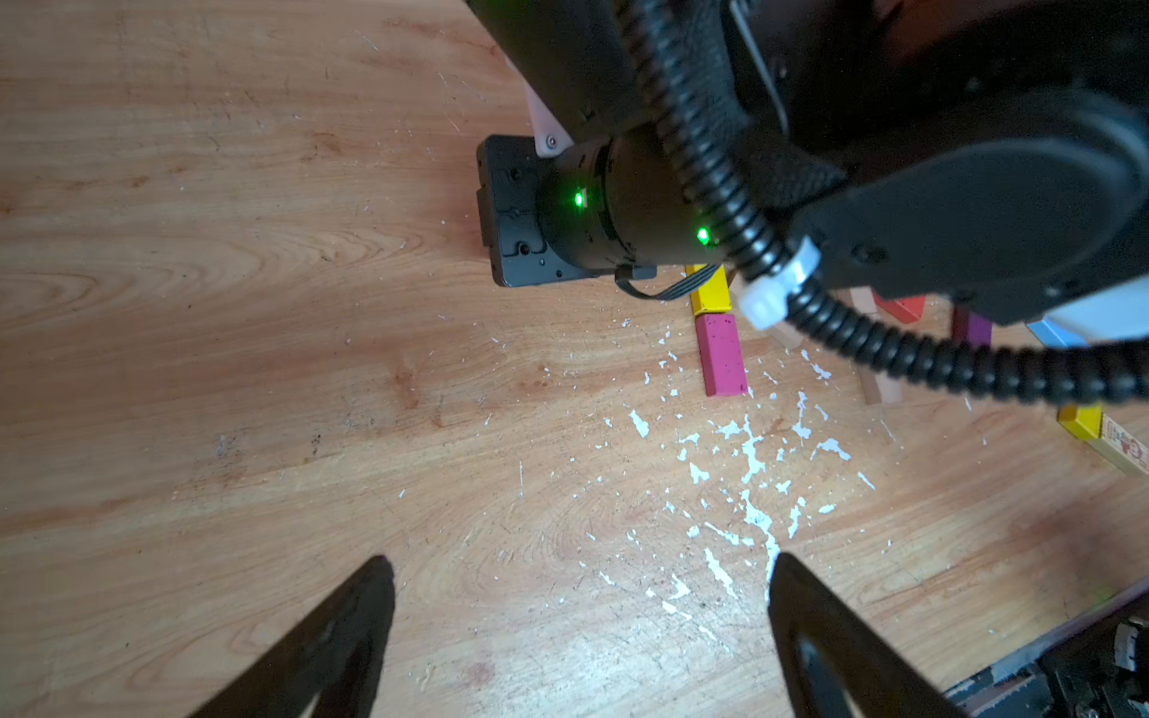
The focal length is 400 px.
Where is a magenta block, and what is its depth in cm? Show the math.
Pixel: (720, 347)
Edges: (714, 314), (727, 395)
Size in pixels = √((727 - 714)² + (395 - 314)²) = 82 px
Physical size ≈ 6.1 cm
Distance from the camera = focal length × physical size / size in pixels = 400 × 6.1 / 82 = 29.8 cm
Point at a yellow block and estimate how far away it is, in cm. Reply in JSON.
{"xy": [712, 297], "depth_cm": 32.8}
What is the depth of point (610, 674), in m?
0.253
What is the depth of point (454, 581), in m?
0.246
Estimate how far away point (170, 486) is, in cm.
22.4
